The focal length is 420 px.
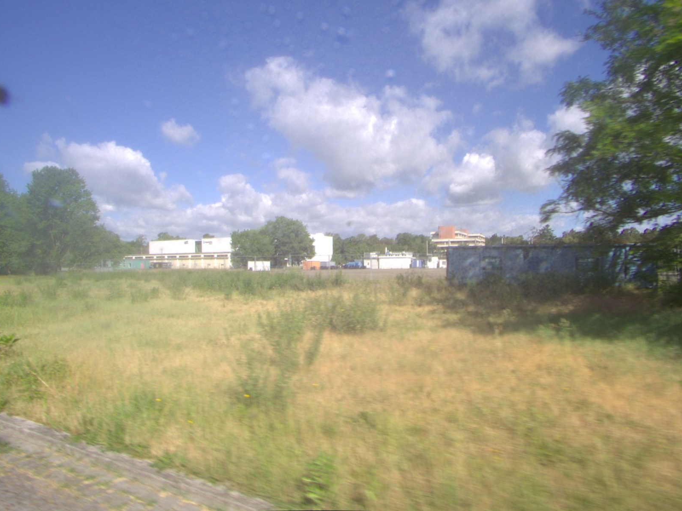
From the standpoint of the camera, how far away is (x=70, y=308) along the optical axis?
1223 centimetres

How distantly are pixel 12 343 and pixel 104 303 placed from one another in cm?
799

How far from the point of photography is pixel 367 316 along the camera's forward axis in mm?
8152

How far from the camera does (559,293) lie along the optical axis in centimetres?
1264

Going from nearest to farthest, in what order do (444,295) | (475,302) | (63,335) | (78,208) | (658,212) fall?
(63,335), (658,212), (475,302), (444,295), (78,208)

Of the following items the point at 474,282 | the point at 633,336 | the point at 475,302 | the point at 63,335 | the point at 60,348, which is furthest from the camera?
the point at 474,282

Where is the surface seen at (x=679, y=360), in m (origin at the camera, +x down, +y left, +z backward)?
(1.34, -4.43, -5.75)

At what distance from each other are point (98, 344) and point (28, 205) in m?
42.6

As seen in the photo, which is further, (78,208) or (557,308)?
(78,208)

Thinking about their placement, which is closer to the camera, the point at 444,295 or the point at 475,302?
the point at 475,302

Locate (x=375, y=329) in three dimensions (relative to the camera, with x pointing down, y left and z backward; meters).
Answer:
(1.48, -0.70, -8.68)

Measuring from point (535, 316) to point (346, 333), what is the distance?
12.9 feet

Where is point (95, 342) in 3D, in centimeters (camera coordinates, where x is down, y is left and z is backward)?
(154, 453, -743)

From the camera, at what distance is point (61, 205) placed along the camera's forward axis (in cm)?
4136

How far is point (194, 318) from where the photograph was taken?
35.7ft

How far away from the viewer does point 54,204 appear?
41500 millimetres

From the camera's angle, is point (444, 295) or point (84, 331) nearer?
point (84, 331)

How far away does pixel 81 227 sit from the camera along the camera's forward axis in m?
41.7

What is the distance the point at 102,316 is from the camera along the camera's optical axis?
438 inches

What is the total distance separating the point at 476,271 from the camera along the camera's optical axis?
16.2m

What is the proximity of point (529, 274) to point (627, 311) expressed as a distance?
596 cm

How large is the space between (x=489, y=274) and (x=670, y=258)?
6826mm

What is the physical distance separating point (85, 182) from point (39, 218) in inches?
236
